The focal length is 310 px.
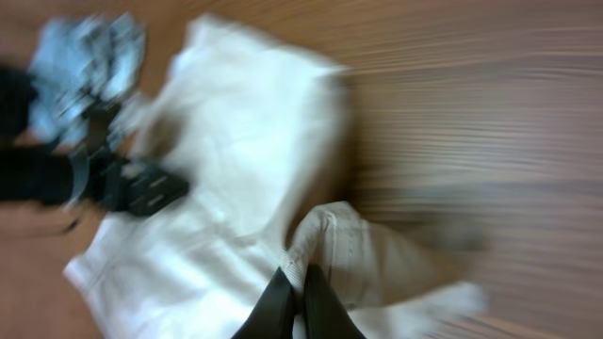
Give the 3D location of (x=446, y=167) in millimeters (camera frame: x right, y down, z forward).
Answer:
(134, -1, 276)

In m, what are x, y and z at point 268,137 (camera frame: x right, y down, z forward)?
(-0.035, -0.034, 0.348)

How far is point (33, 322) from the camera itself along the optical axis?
21.53 inches

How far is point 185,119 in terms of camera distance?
16.55 inches

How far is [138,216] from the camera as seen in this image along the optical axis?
0.329 meters

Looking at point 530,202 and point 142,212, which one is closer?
point 530,202

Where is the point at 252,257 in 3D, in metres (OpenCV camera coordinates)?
(-0.050, 0.098, 0.334)

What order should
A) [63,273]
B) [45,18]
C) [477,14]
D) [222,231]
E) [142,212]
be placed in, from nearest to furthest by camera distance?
[477,14] < [142,212] < [222,231] < [63,273] < [45,18]

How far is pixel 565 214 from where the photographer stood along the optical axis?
0.234 m

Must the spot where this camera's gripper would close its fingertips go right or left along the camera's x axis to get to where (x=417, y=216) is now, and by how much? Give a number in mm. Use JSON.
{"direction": "right", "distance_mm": 110}

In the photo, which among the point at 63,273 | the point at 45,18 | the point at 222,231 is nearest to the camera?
the point at 222,231

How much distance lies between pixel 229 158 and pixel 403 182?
0.204 m

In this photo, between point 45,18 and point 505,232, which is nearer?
point 505,232

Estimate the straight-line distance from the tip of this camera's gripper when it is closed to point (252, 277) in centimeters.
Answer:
25.4

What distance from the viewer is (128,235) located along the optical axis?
436mm

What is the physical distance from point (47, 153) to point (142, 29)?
308 mm

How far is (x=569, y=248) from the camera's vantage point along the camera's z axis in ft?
0.758

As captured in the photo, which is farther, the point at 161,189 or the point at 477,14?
the point at 161,189

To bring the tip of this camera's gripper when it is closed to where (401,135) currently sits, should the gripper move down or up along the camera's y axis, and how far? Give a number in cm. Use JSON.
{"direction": "up", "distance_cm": 6.7}

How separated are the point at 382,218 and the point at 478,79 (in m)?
0.154

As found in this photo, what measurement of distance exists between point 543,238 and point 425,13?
229 millimetres

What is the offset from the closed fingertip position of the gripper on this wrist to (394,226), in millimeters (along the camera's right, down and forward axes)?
(91, 20, 195)

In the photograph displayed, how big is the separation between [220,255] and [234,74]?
0.221 m

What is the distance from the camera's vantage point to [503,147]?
0.258 meters

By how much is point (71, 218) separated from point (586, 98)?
2.329ft

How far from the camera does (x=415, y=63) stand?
0.984 ft

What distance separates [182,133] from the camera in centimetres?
41.9
